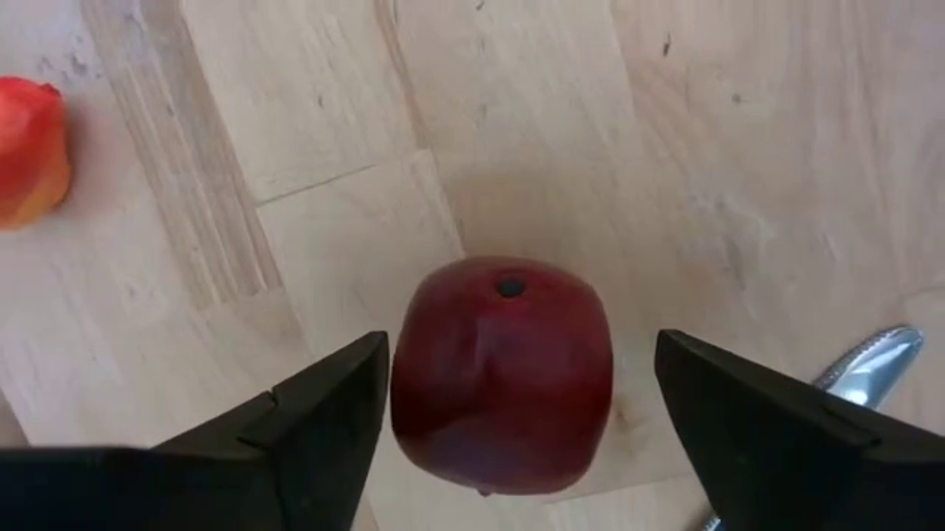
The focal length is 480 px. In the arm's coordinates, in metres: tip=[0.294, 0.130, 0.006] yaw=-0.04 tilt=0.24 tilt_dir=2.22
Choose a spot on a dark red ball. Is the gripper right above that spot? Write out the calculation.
Dark red ball: pixel (502, 376)
Spot straight below the gripper: (521, 348)
Offset right in the image ≈ -0.001 m
Offset up in the image ≈ 0.006 m (as if seen from straight overhead; perspective puts the point's pixel below the landing spot)
Image right, in the arm's axes = (cos(yaw), sin(yaw)) = (cos(-0.04), sin(-0.04)) = (0.999, -0.040)
Image up, in the arm's axes = (-sin(yaw), cos(yaw)) = (0.040, 0.999)
Move = offset right × image right + offset up × image up = -0.001 × (0.999, -0.040) + 0.006 × (0.040, 0.999) = (-0.001, 0.006) m
New position = tip + move = (0.294, 0.130) + (-0.001, 0.006) = (0.293, 0.136) m
Distance to move = √((-0.001)² + 0.006²) = 0.006 m
Lined up (within 0.02 m)? 0.006 < 0.02, so yes
